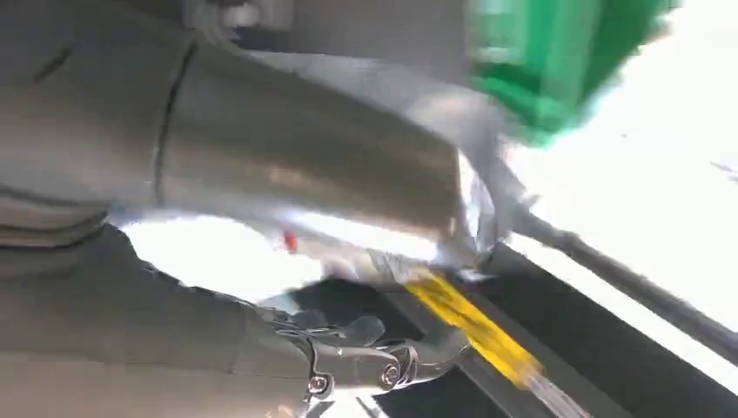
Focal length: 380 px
- What distance is the spot at (535, 358) from the camera at?
Options: 2.0 inches | 4.3 inches | 20.2 inches | 9.3 inches
- 9.3 inches
- Find the depth of the spot at (600, 401).
Options: 5.3 inches | 13.3 inches | 21.0 inches | 8.4 inches
- 8.4 inches
- Find the depth of the spot at (583, 333).
Options: 9.4 inches | 5.0 inches
- 9.4 inches
- What is the depth value of the spot at (535, 390)?
Options: 4.5 inches | 3.2 inches | 8.9 inches | 6.3 inches
- 8.9 inches
- What is the depth value of the spot at (713, 398)?
Options: 14.5 inches | 8.0 inches | 4.4 inches | 26.3 inches
- 8.0 inches
- How far is the spot at (680, 374) from where the picture was taken?
Options: 8.4 inches | 4.3 inches
- 8.4 inches
- Could you estimate how far the spot at (506, 399) is from the camera?
Options: 16.0 inches | 8.9 inches | 28.8 inches | 51.8 inches
- 8.9 inches
